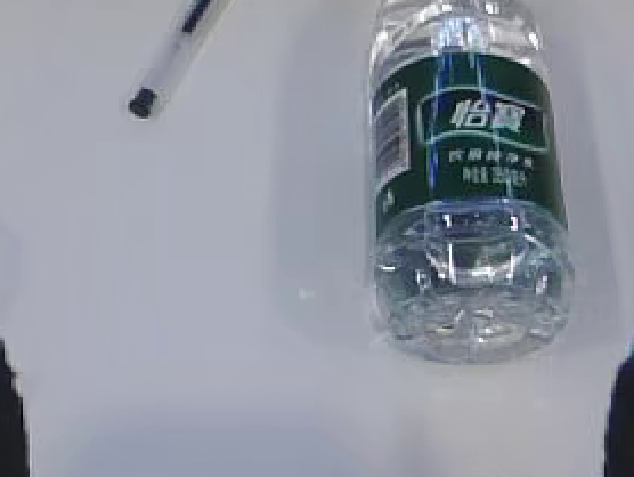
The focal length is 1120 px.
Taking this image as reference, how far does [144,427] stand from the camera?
1.201ft

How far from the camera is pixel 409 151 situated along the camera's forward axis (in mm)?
342

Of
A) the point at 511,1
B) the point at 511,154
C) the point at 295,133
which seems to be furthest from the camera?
the point at 295,133

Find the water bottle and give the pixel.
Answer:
(468, 167)

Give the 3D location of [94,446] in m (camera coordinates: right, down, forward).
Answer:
(-0.071, 0.065, 0.365)

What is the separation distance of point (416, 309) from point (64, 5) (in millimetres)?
216

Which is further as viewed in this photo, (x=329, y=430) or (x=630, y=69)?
(x=630, y=69)

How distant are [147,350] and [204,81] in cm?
11.1

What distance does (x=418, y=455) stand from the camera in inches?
13.89

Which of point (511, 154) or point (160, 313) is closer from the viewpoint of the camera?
point (511, 154)

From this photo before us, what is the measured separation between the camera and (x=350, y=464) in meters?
0.35

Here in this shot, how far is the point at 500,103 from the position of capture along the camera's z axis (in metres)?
0.34

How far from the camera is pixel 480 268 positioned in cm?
32.3

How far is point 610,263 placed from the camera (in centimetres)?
37.7

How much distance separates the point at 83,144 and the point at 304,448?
0.15 metres

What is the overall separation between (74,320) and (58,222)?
0.04 metres

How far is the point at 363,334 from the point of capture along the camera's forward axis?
374 millimetres

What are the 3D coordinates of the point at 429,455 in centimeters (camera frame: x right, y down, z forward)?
(3.5, 6.6, 35.2)
